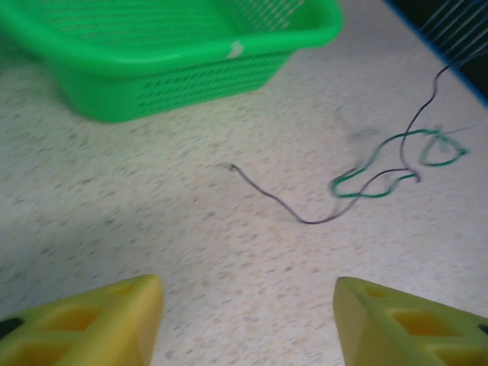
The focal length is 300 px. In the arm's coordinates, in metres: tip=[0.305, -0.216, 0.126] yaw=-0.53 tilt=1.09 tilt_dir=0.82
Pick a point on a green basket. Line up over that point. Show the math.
Green basket: pixel (127, 60)
Spot straight below the gripper: (179, 330)
Error right in the picture ~ -0.058 m
Error up in the picture ~ 0.107 m
Picture right, in the arm's axes = (cos(yaw), sin(yaw)) = (cos(-0.53), sin(-0.53)) = (0.863, -0.506)
Picture up, in the arm's axes = (-sin(yaw), cos(yaw)) = (0.506, 0.863)
Move = error right * picture right + error up * picture up = -0.058 * (0.863, -0.506) + 0.107 * (0.506, 0.863) = (0.004, 0.122) m
New position = tip + move = (0.305, -0.216) + (0.004, 0.122) = (0.309, -0.094) m
Length of the move = sqrt(0.004**2 + 0.122**2) = 0.122 m
Lined up to begin with (within 0.02 m)? 0.122 >= 0.02, so no
